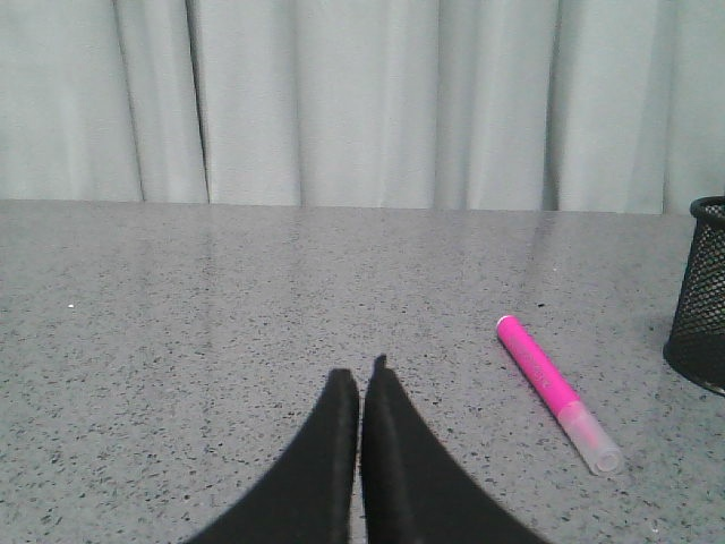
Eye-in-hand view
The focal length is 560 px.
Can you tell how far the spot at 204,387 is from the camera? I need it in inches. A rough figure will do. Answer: 12
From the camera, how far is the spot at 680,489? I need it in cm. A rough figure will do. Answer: 24
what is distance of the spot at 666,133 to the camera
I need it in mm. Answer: 666
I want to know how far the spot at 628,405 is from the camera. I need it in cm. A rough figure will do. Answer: 30
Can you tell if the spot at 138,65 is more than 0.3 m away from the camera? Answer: Yes.
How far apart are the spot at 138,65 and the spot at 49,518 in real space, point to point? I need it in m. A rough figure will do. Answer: 0.48
